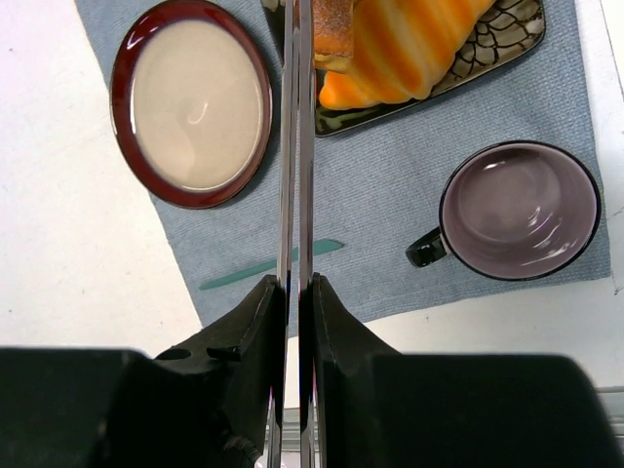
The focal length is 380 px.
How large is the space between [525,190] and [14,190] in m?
0.655

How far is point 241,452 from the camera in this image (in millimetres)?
76

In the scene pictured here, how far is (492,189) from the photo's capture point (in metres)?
0.307

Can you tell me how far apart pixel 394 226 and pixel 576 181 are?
5.73 inches

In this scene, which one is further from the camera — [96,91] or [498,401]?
[96,91]

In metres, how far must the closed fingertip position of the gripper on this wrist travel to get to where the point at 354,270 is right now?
0.225

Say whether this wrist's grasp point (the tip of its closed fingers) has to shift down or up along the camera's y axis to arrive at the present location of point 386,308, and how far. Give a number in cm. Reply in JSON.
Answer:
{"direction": "down", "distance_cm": 5.0}

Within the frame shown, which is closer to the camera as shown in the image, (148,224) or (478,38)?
(478,38)

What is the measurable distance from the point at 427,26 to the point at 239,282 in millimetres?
306

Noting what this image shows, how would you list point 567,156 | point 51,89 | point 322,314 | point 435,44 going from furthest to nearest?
point 51,89
point 435,44
point 567,156
point 322,314

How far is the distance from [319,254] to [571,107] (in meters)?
0.238

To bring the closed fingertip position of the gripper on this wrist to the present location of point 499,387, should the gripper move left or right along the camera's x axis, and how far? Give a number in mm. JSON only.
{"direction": "right", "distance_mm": 22}

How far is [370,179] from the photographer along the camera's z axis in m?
0.344

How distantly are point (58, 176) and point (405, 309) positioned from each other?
0.478 m

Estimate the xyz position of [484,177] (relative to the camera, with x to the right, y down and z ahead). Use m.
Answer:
(0.138, -0.050, 0.306)

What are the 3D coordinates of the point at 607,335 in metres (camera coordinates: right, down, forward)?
(0.240, 0.078, 0.306)

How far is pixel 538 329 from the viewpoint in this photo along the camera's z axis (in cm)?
32.5

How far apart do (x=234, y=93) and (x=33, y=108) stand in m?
0.317

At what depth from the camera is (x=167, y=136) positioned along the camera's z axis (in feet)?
1.360

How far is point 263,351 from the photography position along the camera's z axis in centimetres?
9.3

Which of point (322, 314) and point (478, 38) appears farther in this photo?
point (478, 38)

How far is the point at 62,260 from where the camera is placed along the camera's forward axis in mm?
548

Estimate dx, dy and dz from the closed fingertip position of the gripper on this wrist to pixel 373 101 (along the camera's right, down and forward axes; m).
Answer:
(0.053, -0.122, 0.141)

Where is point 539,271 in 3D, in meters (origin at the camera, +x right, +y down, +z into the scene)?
(0.144, 0.020, 0.240)

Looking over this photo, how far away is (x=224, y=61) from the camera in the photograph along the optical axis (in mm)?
368

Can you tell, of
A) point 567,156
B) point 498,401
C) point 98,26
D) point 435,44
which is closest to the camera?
point 498,401

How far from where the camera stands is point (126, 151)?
1.402 feet
